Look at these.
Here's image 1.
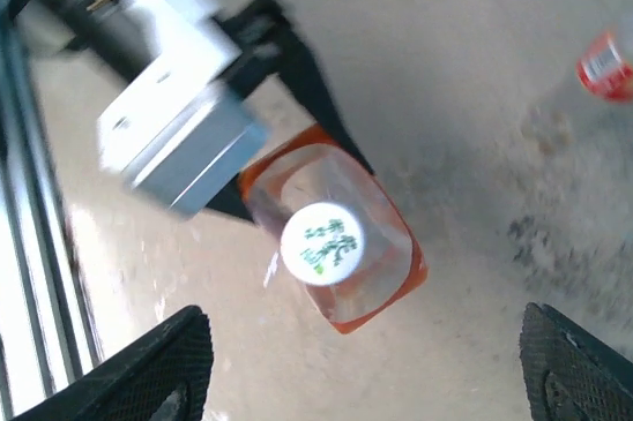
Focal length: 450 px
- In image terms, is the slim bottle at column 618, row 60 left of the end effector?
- No
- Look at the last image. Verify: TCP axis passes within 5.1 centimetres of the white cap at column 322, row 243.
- Yes
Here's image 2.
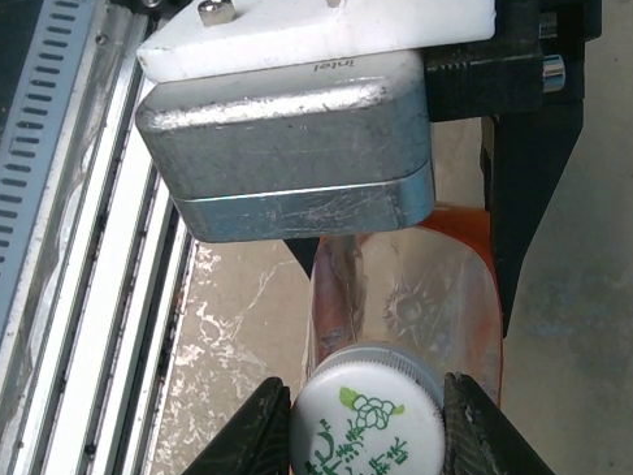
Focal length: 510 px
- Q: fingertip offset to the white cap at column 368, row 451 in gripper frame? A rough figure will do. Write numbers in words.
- Left by zero centimetres; down by zero centimetres; back by one centimetre
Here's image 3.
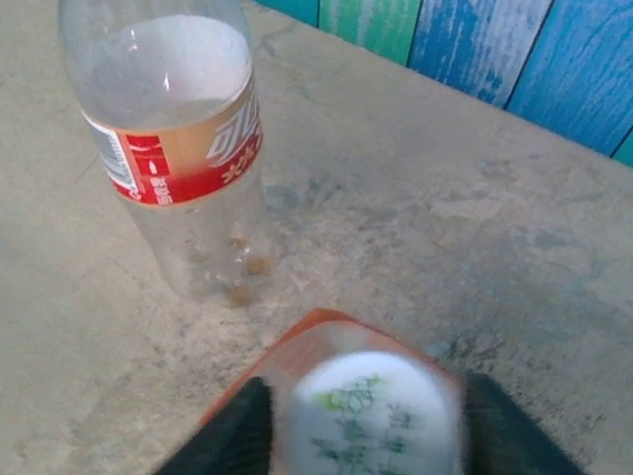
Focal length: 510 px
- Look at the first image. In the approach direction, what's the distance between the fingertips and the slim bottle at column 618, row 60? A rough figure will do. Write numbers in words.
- Twenty-seven centimetres
